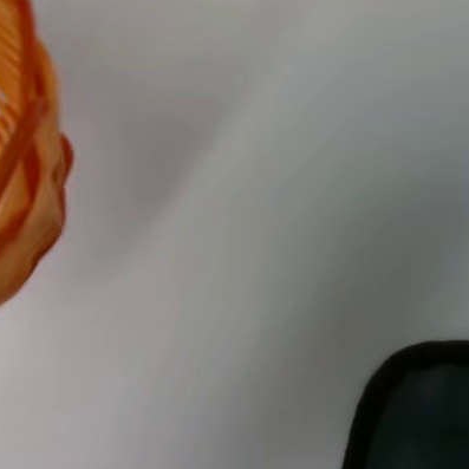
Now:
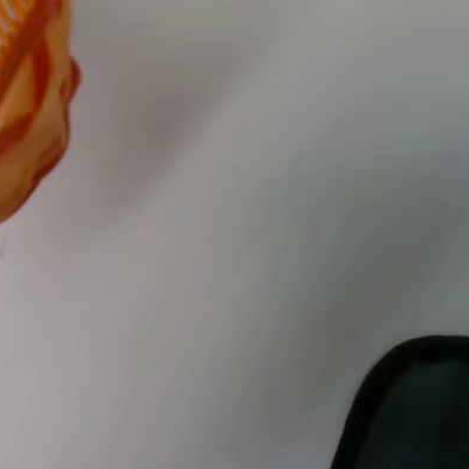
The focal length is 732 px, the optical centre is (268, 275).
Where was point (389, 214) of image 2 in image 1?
[375, 228]
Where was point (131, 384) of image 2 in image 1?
[141, 412]
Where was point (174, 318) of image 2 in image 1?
[177, 345]
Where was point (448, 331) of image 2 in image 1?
[441, 337]
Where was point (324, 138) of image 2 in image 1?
[307, 160]
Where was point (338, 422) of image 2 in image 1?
[342, 433]
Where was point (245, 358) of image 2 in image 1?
[248, 378]
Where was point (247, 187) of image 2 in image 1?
[236, 213]
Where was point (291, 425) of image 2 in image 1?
[297, 440]
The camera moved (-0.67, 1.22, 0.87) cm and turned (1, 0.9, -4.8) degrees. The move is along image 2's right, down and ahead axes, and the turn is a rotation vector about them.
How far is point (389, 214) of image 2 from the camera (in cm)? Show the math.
Same point in image 1: (375, 228)
Lens distortion: small
Without the rotation = (375, 228) rotated by (-1, -0.9, 4.8) degrees = (366, 249)
Disparity in y = 249 - 214 = 35 px
Pixels from centre = 249 - 275 = -26 px
Depth = (focal length * move down - pixels from centre * move ahead) / disparity = (732 * 1.22 - (-26) * 0.87) / 35 = (893.04 - (-22.62)) / 35 = 915.66 / 35 = 26.2 cm
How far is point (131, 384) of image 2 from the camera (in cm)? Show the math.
Same point in image 1: (141, 412)
Lens distortion: small
Without the rotation = (141, 412) rotated by (-1, -0.9, 4.8) degrees = (117, 414)
Disparity in y = 414 - 384 = 30 px
Pixels from centre = 414 - 275 = 139 px
Depth = (focal length * move down - pixels from centre * move ahead) / disparity = (732 * 1.22 - 139 * 0.87) / 30 = (893.04 - 120.93) / 30 = 772.11 / 30 = 25.7 cm
